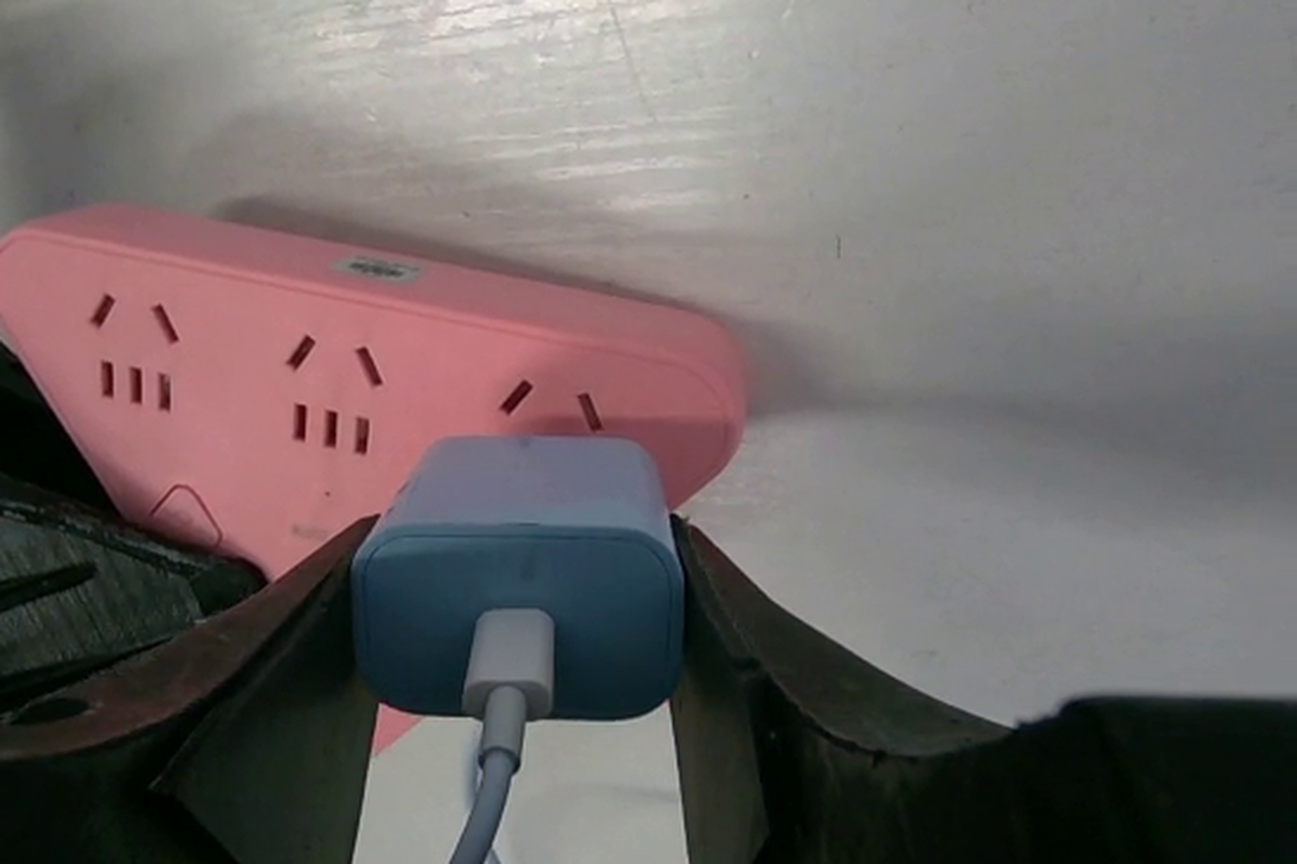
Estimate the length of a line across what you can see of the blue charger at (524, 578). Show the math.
Physical size: about 4.2 cm
Edge pixels: (353, 578), (682, 578)
Size in pixels = 682 - 353 = 329 px
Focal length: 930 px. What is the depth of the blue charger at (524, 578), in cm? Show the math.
Distance from the camera = focal length * physical size / size in pixels = 930 * 4.2 / 329 = 11.9 cm
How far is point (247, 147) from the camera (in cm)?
21.6
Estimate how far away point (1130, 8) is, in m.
0.144
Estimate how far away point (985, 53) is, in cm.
15.3
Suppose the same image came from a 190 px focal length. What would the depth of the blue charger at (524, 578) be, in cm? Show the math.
Distance from the camera = focal length * physical size / size in pixels = 190 * 4.2 / 329 = 2.4 cm
